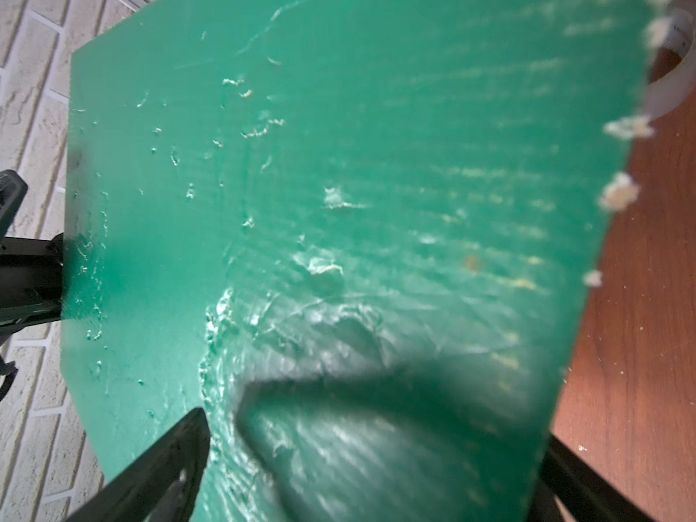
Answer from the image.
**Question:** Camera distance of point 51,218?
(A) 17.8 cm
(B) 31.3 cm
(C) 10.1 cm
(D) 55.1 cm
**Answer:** D

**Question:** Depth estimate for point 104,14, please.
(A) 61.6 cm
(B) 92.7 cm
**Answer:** A

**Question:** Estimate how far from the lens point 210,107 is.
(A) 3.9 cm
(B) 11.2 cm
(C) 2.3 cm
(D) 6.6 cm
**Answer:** B

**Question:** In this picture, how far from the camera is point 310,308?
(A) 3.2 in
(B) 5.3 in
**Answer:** A

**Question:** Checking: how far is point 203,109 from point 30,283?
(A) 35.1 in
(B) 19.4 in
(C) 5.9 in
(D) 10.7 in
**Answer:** D

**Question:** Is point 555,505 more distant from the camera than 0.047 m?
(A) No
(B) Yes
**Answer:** B

